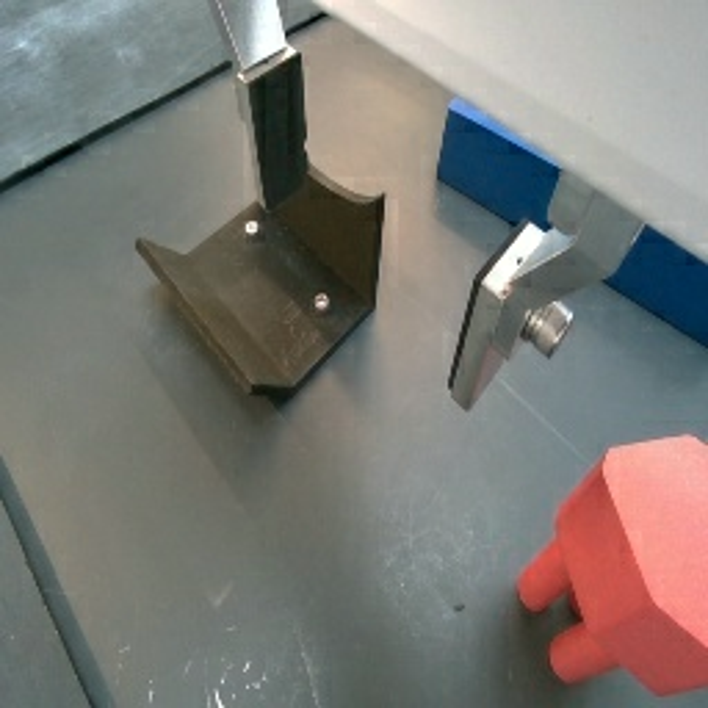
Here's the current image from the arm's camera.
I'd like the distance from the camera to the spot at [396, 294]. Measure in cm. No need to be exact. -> Around 31 centimetres
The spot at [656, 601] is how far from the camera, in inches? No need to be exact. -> Around 5 inches
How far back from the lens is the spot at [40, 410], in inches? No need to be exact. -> Around 10 inches
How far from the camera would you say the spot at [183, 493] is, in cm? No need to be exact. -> Around 24 centimetres
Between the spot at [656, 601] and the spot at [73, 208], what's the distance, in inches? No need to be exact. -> Around 16 inches
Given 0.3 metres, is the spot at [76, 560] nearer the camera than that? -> Yes
